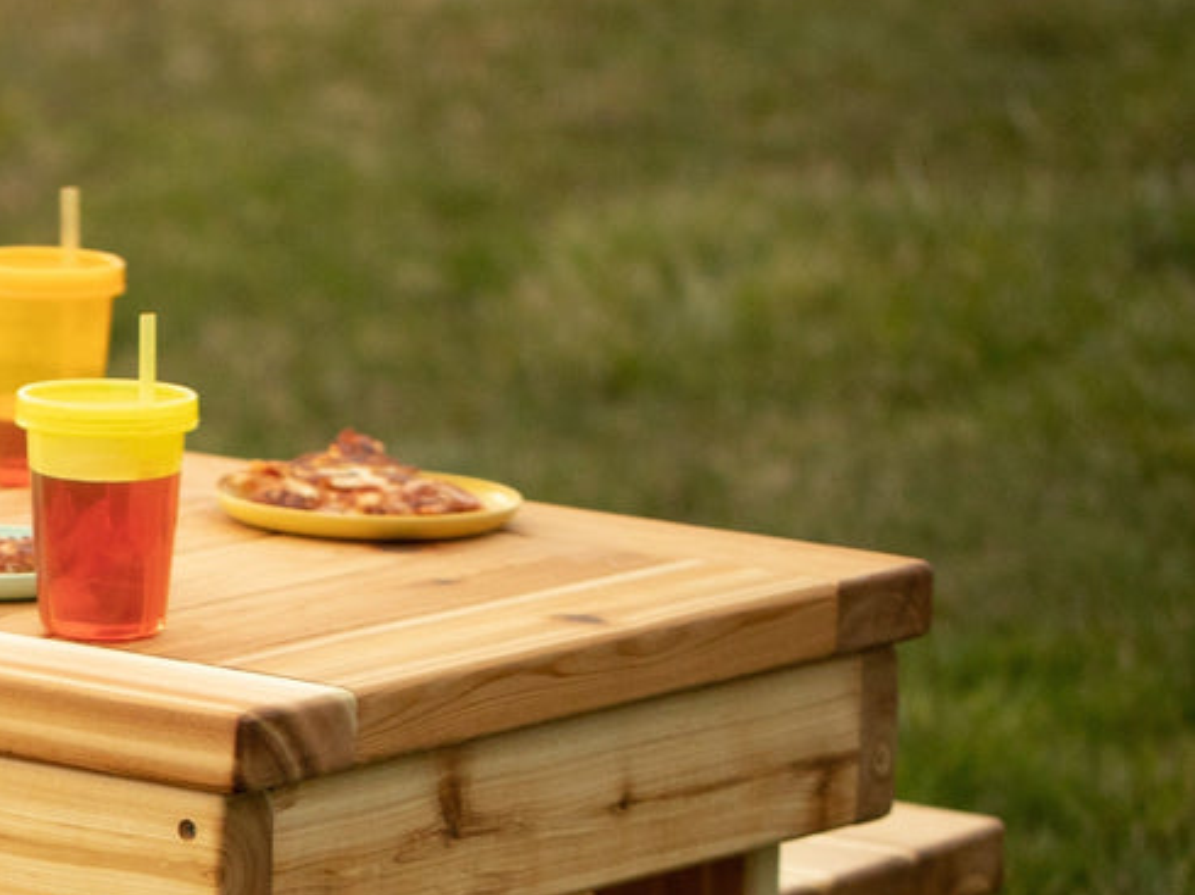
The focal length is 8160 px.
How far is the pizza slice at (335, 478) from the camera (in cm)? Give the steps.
Edge pixels: (222, 486), (477, 498)
Real span: about 21.7 cm
Apparent span = sqrt((477 - 222)^2 + (498 - 486)^2) = 255 px
Distance = focal length * real span / apparent span = 8160 * 21.7 / 255 = 694.4 cm
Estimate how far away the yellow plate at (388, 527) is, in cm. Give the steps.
Edge pixels: (219, 509), (519, 507)
Real span: about 24.9 cm
Apparent span = sqrt((519 - 219)^2 + (509 - 507)^2) = 300 px
Distance = focal length * real span / apparent span = 8160 * 24.9 / 300 = 677.3 cm
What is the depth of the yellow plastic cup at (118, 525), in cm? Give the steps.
Edge pixels: (106, 378), (106, 641)
Real span: about 19.3 cm
Apparent span = 641 - 378 = 263 px
Distance = focal length * real span / apparent span = 8160 * 19.3 / 263 = 598.8 cm
